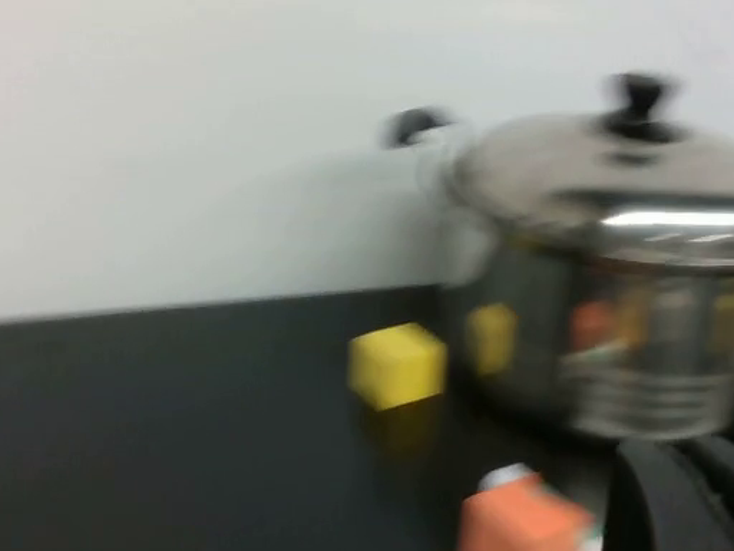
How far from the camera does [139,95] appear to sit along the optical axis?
61.8 centimetres

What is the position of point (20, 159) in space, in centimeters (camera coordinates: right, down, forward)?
(-24.4, -8.1, 60.6)

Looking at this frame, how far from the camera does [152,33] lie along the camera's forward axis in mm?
603

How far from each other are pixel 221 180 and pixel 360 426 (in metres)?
0.242

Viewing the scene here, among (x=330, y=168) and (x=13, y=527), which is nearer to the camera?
(x=13, y=527)

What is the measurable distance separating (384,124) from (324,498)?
33.5cm

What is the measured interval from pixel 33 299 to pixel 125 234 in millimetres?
84

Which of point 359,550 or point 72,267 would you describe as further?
point 72,267

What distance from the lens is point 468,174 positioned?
0.551 m

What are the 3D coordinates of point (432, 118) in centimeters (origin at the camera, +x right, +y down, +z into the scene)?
(4.7, -11.4, 62.9)

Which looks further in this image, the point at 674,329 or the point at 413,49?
the point at 413,49

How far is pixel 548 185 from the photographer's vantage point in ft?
1.653

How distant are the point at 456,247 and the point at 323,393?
128 millimetres

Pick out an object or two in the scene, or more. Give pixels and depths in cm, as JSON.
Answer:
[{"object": "pot", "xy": [630, 345], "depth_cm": 49.5}]

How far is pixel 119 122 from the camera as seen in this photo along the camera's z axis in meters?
0.620

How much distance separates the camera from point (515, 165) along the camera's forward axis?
1.754ft

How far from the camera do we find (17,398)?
20.86 inches

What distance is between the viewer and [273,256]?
0.705m
